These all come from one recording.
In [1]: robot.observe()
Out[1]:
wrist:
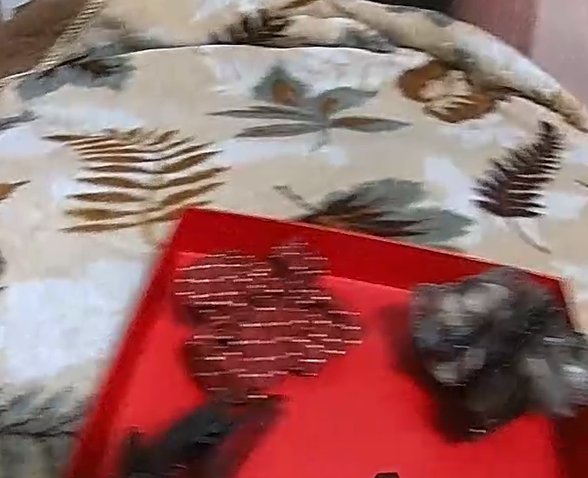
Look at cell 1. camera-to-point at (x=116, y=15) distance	0.540 meters
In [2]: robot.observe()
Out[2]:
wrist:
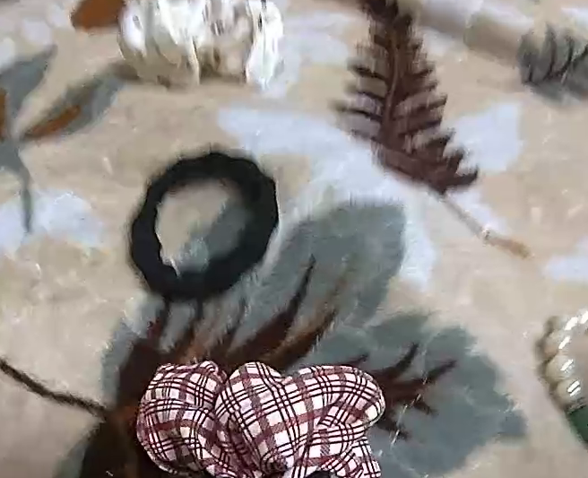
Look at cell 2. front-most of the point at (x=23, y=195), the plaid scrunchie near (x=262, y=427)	the plaid scrunchie near (x=262, y=427)
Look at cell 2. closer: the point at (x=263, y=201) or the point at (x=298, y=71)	the point at (x=263, y=201)
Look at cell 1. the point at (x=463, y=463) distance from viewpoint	0.235 meters
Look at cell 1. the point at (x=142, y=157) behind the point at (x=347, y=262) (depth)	0.087 meters
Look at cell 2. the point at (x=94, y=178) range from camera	0.214 meters
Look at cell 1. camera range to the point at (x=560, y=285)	0.302 meters
